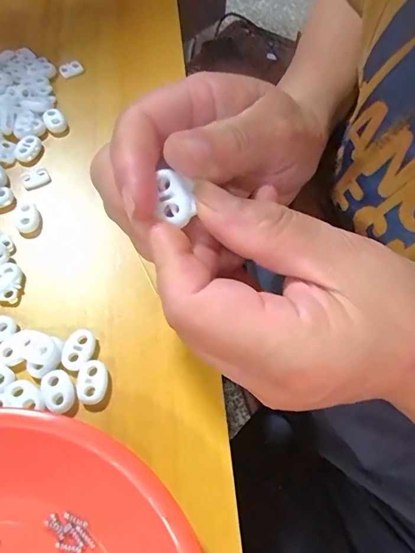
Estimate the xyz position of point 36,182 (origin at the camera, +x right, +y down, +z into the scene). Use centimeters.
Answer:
(-11.6, -6.4, 26.9)

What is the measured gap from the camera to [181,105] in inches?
5.96

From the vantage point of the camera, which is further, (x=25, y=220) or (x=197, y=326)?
(x=25, y=220)

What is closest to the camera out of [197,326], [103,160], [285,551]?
[197,326]

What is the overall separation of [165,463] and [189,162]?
5.58 inches

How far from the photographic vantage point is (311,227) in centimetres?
13.3

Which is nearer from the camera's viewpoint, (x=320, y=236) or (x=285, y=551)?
(x=320, y=236)

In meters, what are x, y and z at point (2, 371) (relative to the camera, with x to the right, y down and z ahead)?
(-0.107, 0.049, 0.206)

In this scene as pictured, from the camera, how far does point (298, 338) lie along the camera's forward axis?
113 millimetres

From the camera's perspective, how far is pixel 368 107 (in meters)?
0.199

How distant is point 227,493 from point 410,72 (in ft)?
0.706

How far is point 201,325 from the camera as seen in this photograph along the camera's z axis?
0.378 ft

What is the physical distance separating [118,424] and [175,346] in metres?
0.049

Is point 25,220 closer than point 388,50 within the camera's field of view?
No

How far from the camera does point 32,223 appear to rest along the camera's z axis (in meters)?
0.250

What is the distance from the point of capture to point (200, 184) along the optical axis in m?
0.134

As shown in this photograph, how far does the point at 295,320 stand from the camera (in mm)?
115

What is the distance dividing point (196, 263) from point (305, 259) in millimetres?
35

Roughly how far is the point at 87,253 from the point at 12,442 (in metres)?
0.143

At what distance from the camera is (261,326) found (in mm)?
114

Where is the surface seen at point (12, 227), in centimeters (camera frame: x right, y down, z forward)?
(-12.2, -3.0, 24.7)

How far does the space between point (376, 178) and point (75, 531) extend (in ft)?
0.713

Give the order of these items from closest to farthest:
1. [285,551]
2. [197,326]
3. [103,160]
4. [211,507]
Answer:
[197,326] → [103,160] → [211,507] → [285,551]
